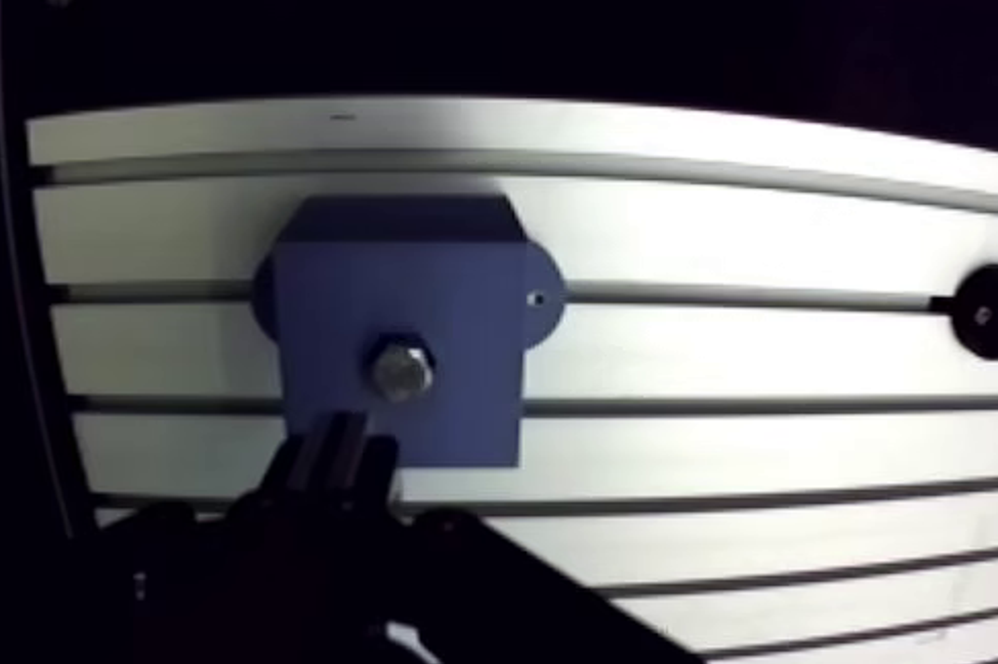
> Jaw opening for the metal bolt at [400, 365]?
roughly 0.018 m
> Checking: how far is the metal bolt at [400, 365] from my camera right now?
The metal bolt at [400, 365] sits about 0.228 m away.
